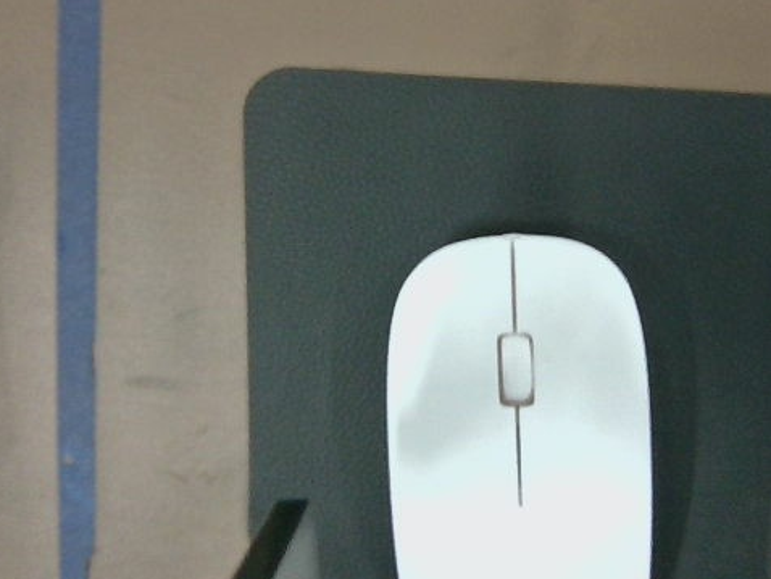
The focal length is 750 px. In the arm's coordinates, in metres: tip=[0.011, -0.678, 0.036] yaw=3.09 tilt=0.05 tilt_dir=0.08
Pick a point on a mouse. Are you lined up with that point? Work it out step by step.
Mouse: pixel (520, 421)
Spot straight below the gripper: (537, 503)
Error right in the image ≈ -0.004 m
Error up in the image ≈ 0.019 m
Image right, in the arm's axes = (cos(yaw), sin(yaw)) = (cos(3.09), sin(3.09)) = (-0.999, 0.052)
Image up, in the arm's axes = (-sin(yaw), cos(yaw)) = (-0.052, -0.999)
Move = error right · image right + error up · image up = -0.004 · (-0.999, 0.052) + 0.019 · (-0.052, -0.999) = (0.003, -0.019) m
Goal = tip + move = (0.011, -0.678) + (0.003, -0.019) = (0.014, -0.697) m
Distance to move = √(0.003² + (-0.019)²) = 0.019 m
Lined up (within 0.02 m)? 0.019 < 0.02, so yes
